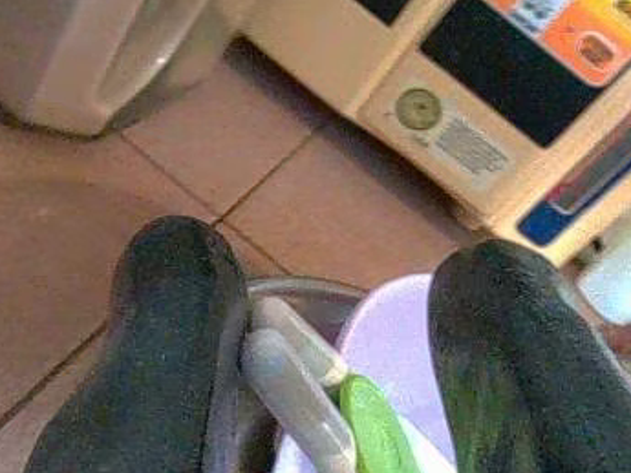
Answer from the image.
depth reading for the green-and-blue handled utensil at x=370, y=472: 108 mm
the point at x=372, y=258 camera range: 306 mm
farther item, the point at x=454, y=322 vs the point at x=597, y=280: the point at x=597, y=280
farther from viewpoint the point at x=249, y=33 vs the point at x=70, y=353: the point at x=249, y=33
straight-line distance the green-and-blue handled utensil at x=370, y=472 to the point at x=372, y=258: 200 mm
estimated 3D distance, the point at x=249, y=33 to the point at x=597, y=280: 231 mm
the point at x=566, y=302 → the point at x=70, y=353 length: 139 mm
